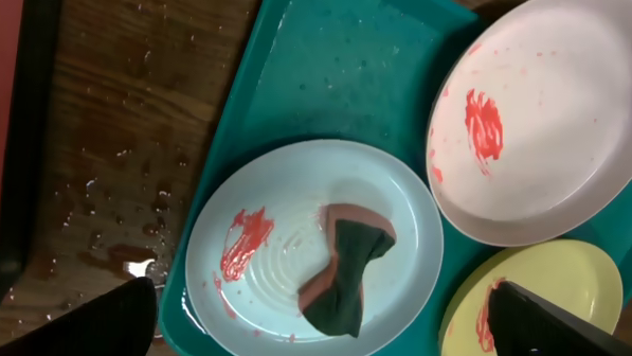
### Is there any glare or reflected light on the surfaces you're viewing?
Yes, on the wet table

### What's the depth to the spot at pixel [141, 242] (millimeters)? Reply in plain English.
Somewhere near 240 millimetres.

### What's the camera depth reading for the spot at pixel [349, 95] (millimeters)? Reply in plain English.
Somewhere near 235 millimetres.

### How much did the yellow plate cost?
I can't tell the yellow plate's price from a photo.

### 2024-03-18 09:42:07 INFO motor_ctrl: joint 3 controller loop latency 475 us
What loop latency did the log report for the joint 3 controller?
475 us

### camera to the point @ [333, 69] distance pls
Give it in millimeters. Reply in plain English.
228 millimetres from the camera.

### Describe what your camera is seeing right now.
Three plates smeared with red sit on and around a teal tray on a wet, dark wooden table, and one of them holds a green and pinkish-brown cloth or sponge.

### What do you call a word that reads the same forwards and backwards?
A palindrome

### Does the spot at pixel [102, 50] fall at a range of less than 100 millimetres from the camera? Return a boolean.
False

